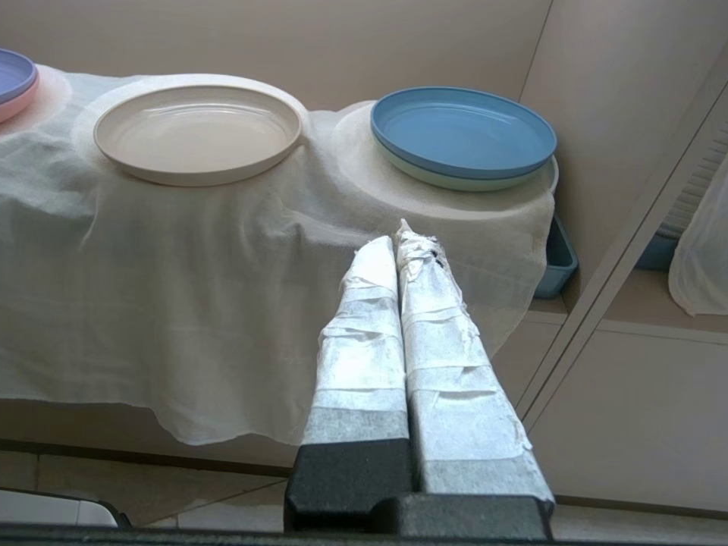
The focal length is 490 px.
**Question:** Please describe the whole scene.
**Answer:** Several pastel-coloured plates sit on a surface covered with a thin, pale cloth that hangs down over the front edge. A gripper with fingers wrapped in whitish tape reaches in from the bottom of the view. There are pale panels behind and to the right, and a tiled floor is visible below.

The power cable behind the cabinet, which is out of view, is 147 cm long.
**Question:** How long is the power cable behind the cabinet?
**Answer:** The power cable is 147 cm long.

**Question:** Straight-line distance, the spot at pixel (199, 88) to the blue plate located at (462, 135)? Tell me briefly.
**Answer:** Around 29.9 cm, point to point.

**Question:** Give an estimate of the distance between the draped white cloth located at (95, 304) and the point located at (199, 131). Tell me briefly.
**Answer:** Best guess: 19.9 cm.

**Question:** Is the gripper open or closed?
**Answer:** The gripper is closed, with its two fingers together.

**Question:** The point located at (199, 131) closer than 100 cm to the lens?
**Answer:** yes

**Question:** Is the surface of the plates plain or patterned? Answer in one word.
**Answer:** Plain

